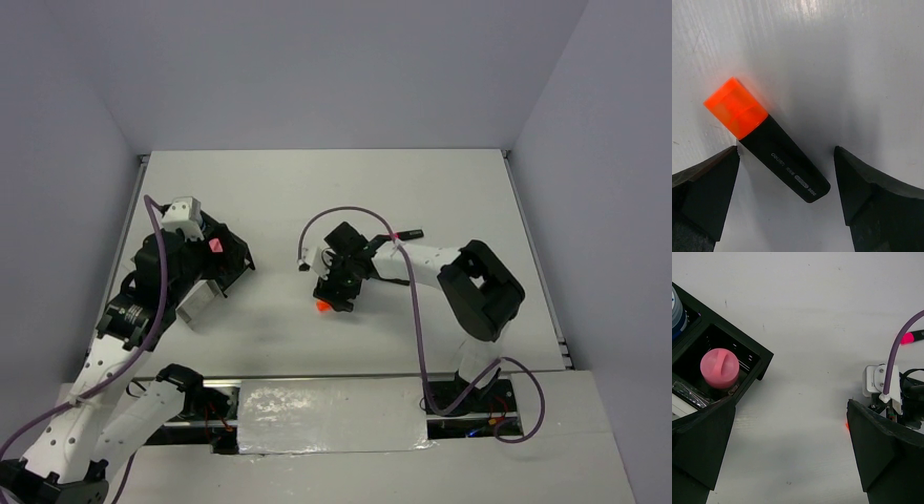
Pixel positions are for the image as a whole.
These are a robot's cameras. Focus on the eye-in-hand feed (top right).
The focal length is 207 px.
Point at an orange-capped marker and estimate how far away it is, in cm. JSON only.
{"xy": [735, 107], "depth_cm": 12.4}
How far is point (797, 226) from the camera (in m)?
0.18
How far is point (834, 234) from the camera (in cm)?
18.2
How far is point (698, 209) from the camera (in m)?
0.09
